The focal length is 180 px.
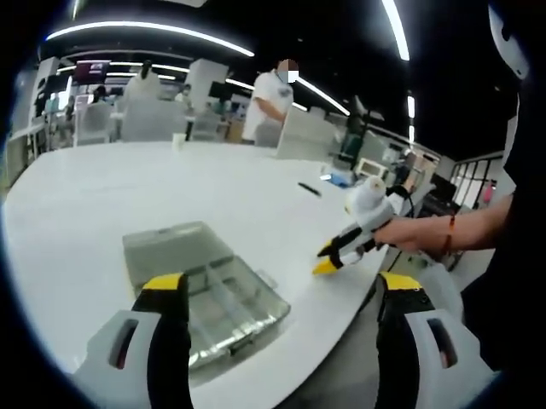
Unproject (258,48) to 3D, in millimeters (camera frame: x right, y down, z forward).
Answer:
(-521, -3598, 3208)

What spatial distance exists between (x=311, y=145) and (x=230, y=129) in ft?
10.643

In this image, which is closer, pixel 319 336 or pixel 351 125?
pixel 319 336

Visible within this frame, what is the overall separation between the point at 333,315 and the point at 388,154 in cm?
584.3

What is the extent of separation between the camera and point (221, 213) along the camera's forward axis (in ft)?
1.404

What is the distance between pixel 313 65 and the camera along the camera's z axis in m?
3.465

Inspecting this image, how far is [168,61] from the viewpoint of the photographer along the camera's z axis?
11.588 ft

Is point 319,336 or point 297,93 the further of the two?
point 297,93

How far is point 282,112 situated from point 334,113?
14.643 feet

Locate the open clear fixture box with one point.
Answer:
(209,285)

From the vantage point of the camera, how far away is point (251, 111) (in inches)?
58.95

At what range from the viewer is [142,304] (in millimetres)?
56

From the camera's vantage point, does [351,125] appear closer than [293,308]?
No

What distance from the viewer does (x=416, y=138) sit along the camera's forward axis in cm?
429.5

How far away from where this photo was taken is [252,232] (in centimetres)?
39.6

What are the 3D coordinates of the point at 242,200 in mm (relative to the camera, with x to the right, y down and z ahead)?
(-110, 6, 519)

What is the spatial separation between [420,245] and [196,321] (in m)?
0.339

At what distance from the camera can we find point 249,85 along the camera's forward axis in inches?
187.25
